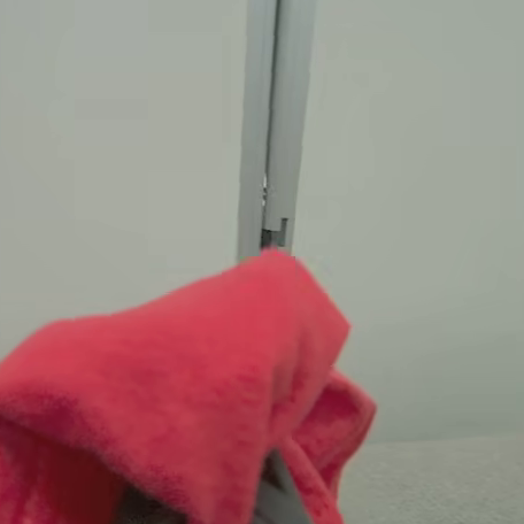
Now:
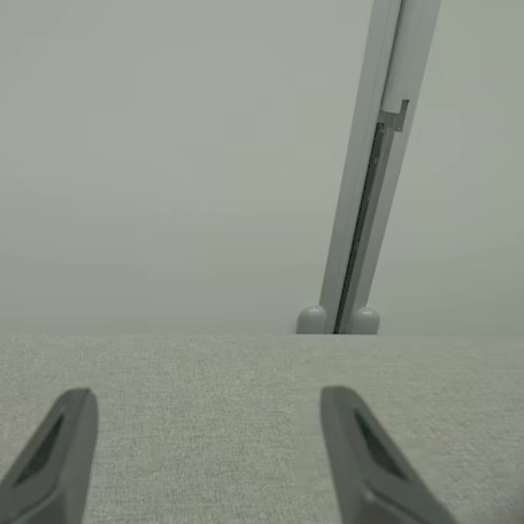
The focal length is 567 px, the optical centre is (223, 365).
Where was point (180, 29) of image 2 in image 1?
[61, 170]
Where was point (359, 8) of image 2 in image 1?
[230, 141]
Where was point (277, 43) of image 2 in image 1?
[157, 176]
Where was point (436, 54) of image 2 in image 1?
[307, 176]
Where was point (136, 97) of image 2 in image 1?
[23, 234]
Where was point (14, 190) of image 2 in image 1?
out of view
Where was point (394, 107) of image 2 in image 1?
[274, 225]
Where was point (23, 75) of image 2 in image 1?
out of view
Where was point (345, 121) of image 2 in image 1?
[230, 240]
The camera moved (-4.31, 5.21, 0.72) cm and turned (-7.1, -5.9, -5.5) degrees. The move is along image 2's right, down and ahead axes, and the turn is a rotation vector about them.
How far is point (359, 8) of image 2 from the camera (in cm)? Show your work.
In image 1: (230, 141)
Lens distortion: too large to triangulate
Depth by eye ≈ 58.5 cm
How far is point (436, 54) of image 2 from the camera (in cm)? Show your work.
In image 1: (307, 176)
Lens distortion: too large to triangulate
Depth by eye ≈ 61.5 cm
